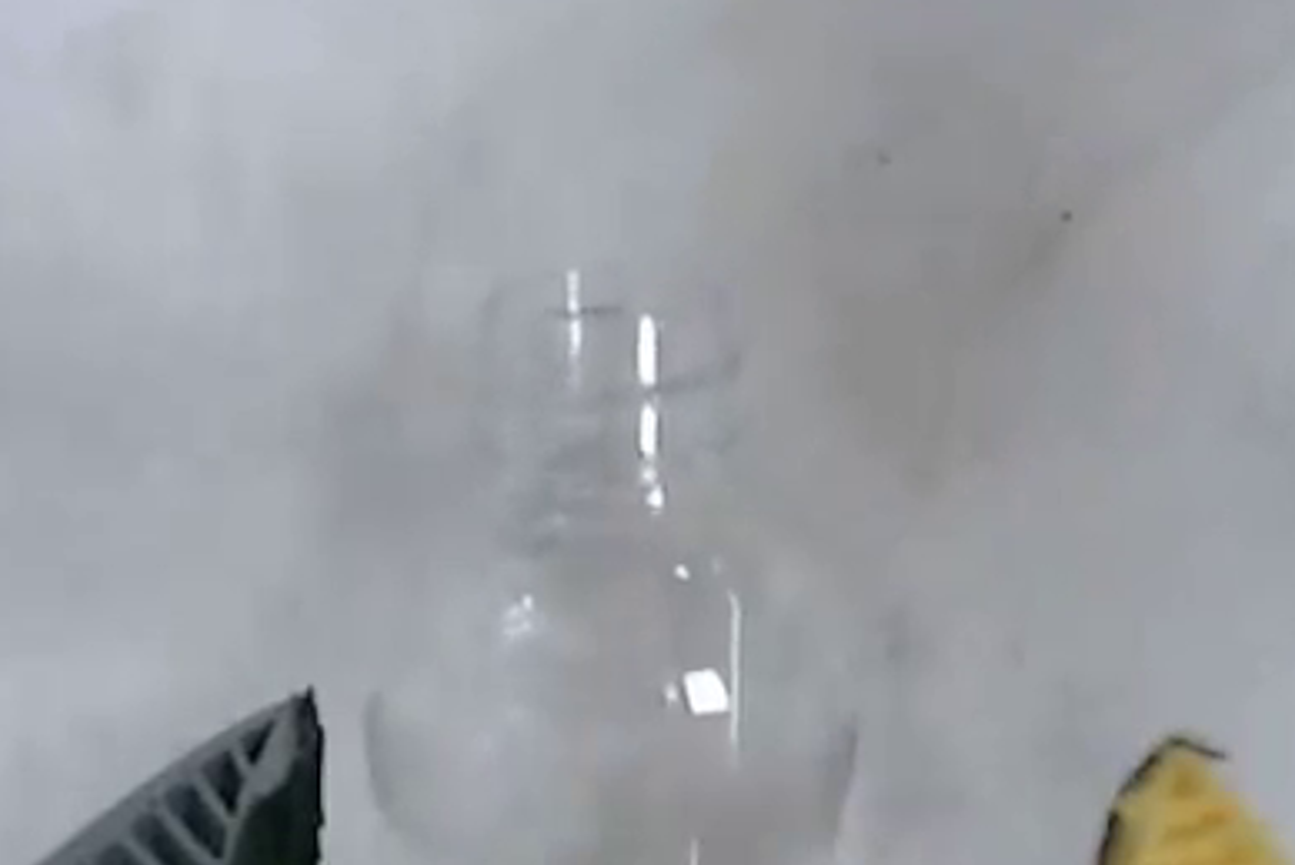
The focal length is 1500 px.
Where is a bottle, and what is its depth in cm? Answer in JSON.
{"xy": [612, 743], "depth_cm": 13.9}
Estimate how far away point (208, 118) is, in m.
0.13
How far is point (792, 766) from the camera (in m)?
0.14
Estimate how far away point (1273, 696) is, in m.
0.15
